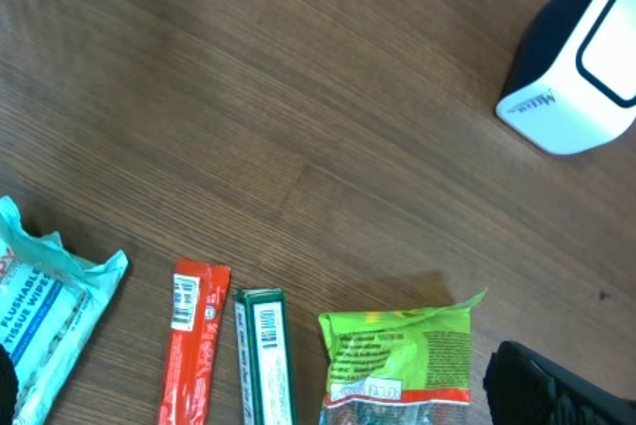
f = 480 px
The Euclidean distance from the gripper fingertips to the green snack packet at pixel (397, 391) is 24.4 centimeters.
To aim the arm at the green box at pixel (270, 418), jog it 1.0 centimeters right and 16.0 centimeters down.
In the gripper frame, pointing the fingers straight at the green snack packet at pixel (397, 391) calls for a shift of 9.2 centimeters right and 17.1 centimeters down.
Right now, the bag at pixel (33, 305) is 18.5 centimeters from the gripper tips.
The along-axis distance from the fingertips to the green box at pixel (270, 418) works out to 12.0 centimeters.
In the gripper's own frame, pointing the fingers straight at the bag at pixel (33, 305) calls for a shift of 11.2 centimeters left and 8.2 centimeters down.
